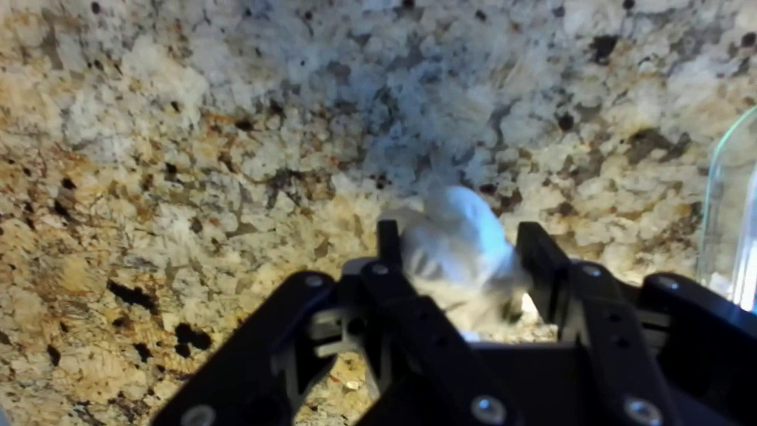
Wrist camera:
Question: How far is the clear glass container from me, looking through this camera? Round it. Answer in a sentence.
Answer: Looking through the camera, the clear glass container is about 0.18 m away.

